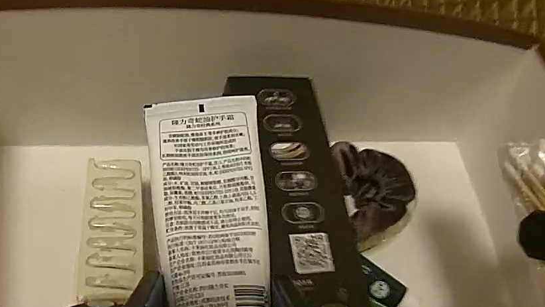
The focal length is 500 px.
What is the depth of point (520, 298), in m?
0.27
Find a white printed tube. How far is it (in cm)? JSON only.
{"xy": [209, 226], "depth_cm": 15.9}
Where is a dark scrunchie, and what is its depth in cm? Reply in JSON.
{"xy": [374, 187], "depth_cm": 26.4}
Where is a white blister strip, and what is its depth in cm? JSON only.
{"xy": [108, 233], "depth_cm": 20.9}
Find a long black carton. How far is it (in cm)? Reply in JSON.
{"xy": [298, 199], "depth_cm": 19.8}
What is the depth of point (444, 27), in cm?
23.5
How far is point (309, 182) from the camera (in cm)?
20.3
